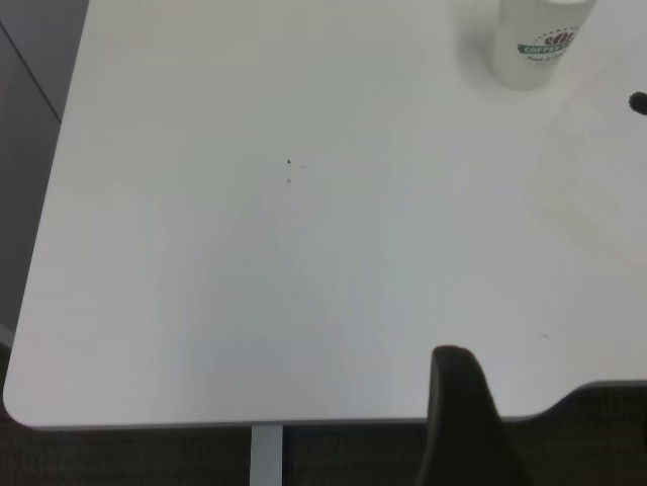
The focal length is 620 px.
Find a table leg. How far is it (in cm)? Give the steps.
Position in the image: (266, 458)
Opposite edges: (251, 455), (281, 455)
Size in the image = 281 - 251 = 30 px
Physical size: about 5.8 cm
Depth = focal length * physical size / size in the image = 620 * 5.8 / 30 = 119.9 cm
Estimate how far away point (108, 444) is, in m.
1.238
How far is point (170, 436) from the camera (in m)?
1.239
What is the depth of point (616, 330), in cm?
48.7
